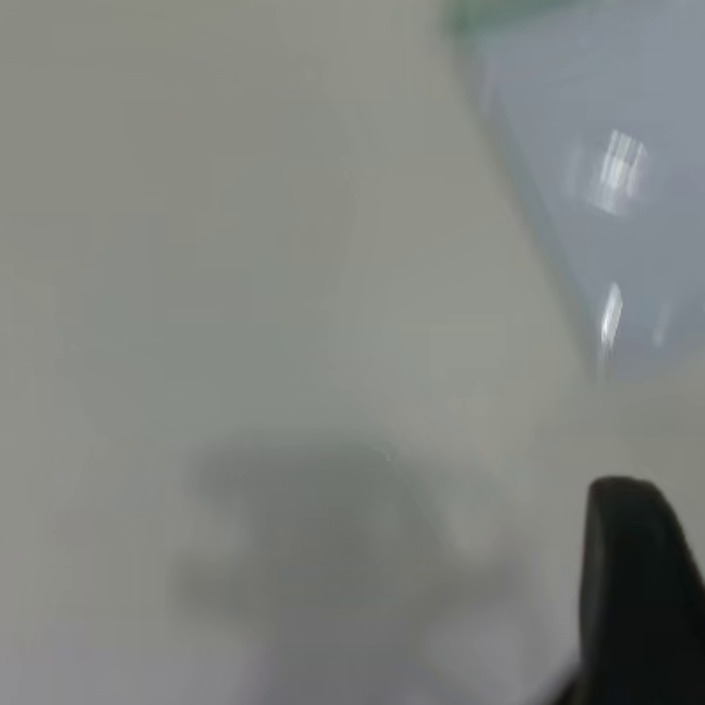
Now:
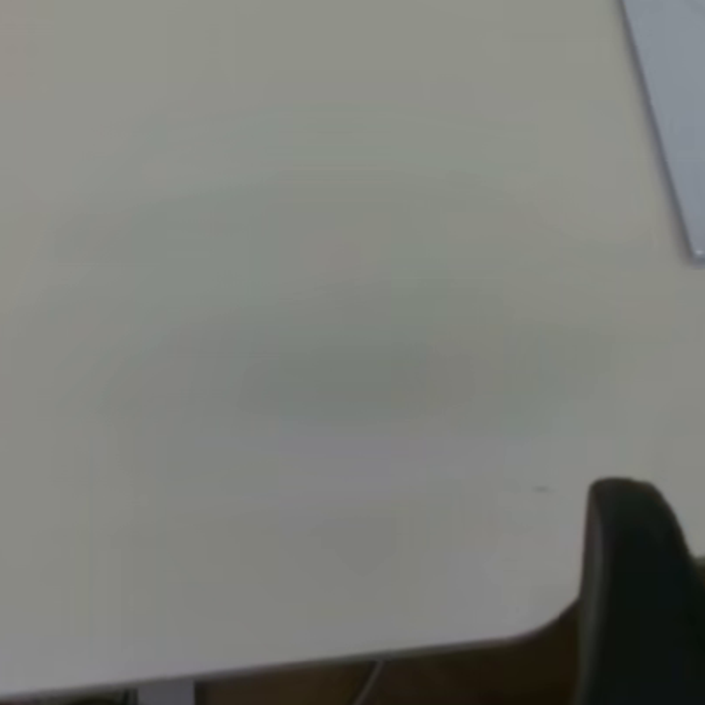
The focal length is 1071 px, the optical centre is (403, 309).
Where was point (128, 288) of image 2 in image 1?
[105, 560]
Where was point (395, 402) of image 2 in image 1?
[368, 602]
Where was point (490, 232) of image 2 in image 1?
[409, 412]
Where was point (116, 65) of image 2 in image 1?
[14, 329]
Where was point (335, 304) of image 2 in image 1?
[292, 523]
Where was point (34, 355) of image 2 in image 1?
[44, 648]
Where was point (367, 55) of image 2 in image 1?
[249, 252]
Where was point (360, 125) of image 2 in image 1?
[264, 331]
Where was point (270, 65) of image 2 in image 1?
[161, 288]
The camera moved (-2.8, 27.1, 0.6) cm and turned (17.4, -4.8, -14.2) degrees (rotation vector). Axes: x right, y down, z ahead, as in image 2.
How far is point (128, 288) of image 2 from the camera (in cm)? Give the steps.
Same point in image 1: (105, 560)
Lens distortion: small
Without the rotation = (105, 560) rotated by (-17.4, 4.8, 14.2) degrees = (71, 845)
Shift in y = 845 - 288 = 557 px
Pixels from centre = 845 - 309 = 536 px
Depth = (focal length × move down - pixels from centre × move ahead) / shift = (1071 × 27.1 - 536 × 0.6) / 557 = (29024.1 - 321.6) / 557 = 28702.5 / 557 = 51.5 cm
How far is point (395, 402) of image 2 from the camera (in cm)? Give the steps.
Same point in image 1: (368, 602)
Lens distortion: small
Without the rotation = (368, 602) rotated by (-17.4, 4.8, 14.2) degrees = (334, 982)
Shift in y = 982 - 402 = 580 px
Pixels from centre = 982 - 309 = 673 px
Depth = (focal length × move down - pixels from centre × move ahead) / shift = (1071 × 27.1 - 673 × 0.6) / 580 = (29024.1 - 403.8) / 580 = 28620.3 / 580 = 49.3 cm
